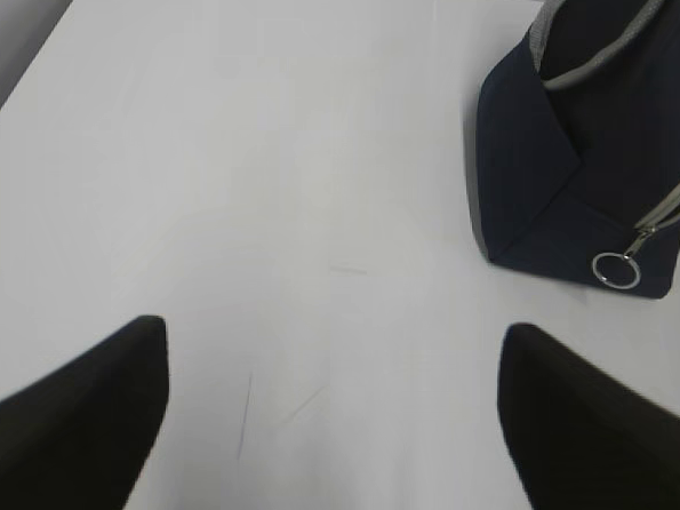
Locate the bag and estimate the distance from the camera (millimetres). (Use "absent" if it's out of view.) -> [589, 145], 330 mm
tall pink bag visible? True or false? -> False.
